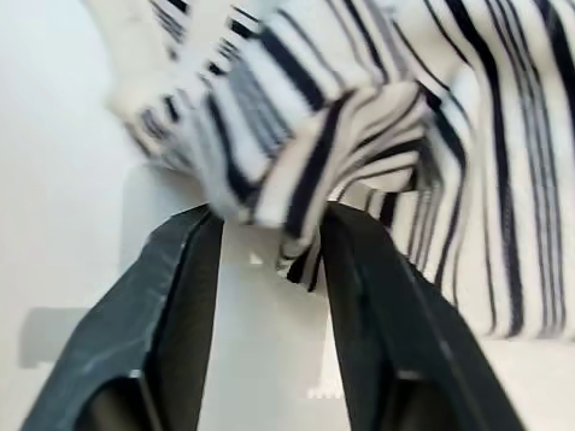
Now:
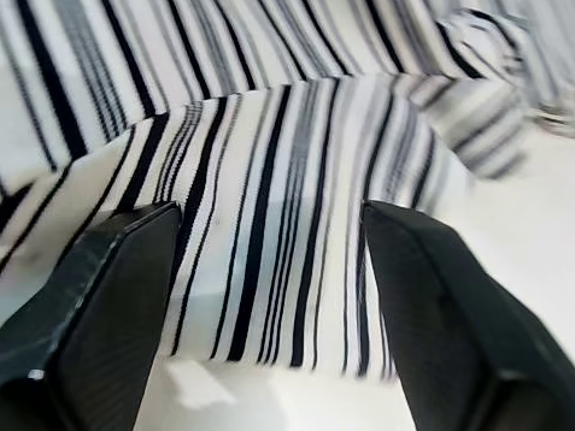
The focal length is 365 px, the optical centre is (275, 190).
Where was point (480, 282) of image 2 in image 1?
on the gripper
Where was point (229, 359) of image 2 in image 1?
moved
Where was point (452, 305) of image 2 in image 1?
on the gripper
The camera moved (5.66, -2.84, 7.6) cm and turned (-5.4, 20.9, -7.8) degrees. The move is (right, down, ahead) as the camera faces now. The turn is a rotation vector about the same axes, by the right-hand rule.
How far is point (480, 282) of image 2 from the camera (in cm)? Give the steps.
Match in image 1: it moves with the camera, so can't triangulate
Estimated depth ≈ 6.1 cm
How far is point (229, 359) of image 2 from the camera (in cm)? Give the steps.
Match in image 1: it moved, so can't triangulate
Estimated depth ≈ 10.6 cm
